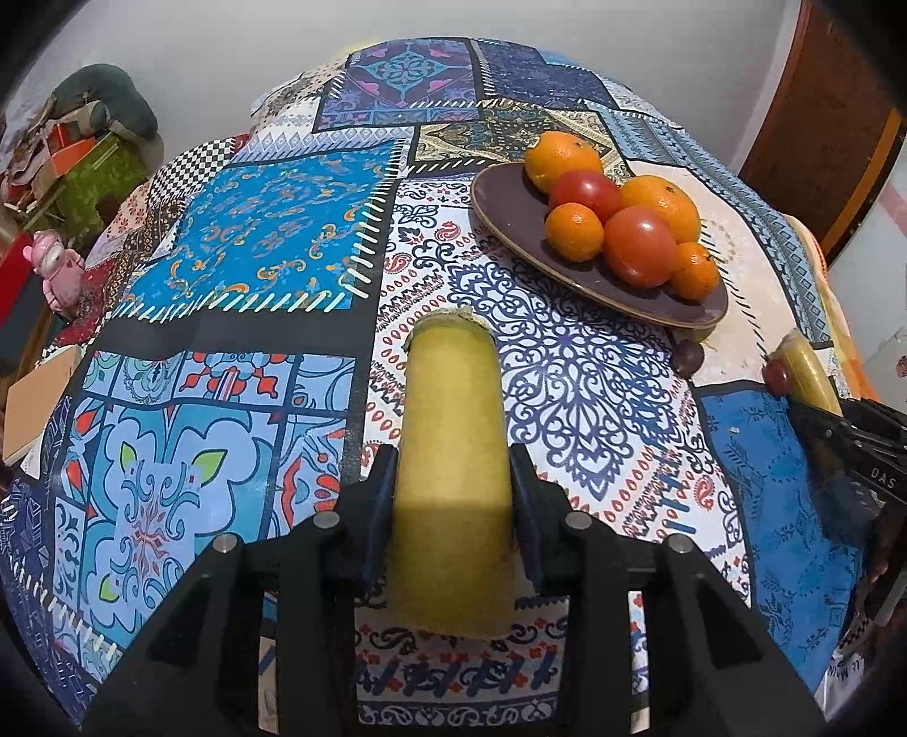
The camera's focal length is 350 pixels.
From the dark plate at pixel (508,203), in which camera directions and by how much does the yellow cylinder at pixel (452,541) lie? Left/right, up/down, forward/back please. left: 37mm, down: 157mm and back: 130mm
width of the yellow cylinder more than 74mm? no
